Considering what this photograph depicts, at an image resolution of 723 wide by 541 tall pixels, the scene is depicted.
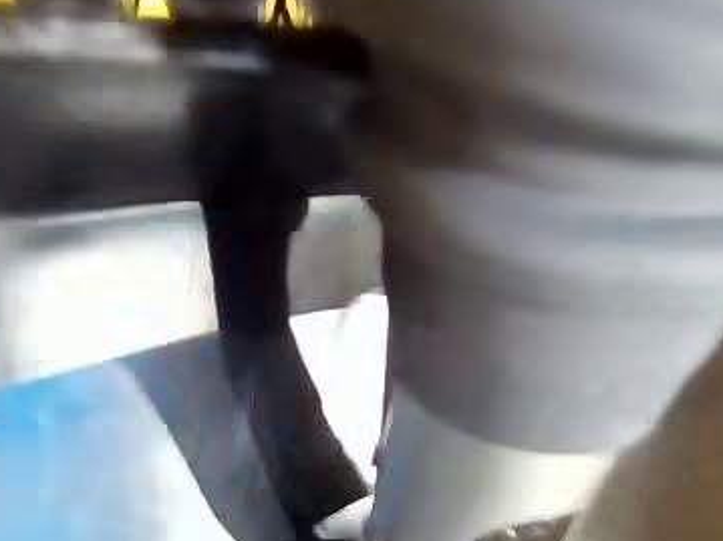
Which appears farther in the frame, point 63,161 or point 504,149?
point 63,161

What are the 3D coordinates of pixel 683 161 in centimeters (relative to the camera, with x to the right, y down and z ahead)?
(4.1, -1.3, 8.3)

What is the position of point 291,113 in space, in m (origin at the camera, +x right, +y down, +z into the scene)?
(-0.014, -0.030, 0.122)

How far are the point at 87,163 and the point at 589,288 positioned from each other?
9.4cm

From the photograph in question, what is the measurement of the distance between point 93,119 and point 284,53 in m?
0.034

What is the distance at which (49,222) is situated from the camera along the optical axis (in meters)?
0.132

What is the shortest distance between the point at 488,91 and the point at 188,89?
48 millimetres

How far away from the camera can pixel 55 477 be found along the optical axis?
0.416 feet

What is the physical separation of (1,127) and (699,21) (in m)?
0.099

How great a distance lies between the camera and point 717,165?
0.084 meters

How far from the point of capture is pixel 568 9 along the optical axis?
0.246 feet

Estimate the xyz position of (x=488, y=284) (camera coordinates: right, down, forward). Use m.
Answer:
(0.018, 0.002, 0.089)

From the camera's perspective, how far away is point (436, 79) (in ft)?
0.286

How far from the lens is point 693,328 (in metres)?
0.092

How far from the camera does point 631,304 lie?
0.088 meters

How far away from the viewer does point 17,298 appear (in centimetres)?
12.8

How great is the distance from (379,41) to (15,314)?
96mm

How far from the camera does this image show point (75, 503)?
0.127 metres

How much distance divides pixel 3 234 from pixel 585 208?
11.6 cm

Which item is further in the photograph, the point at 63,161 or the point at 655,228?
the point at 63,161
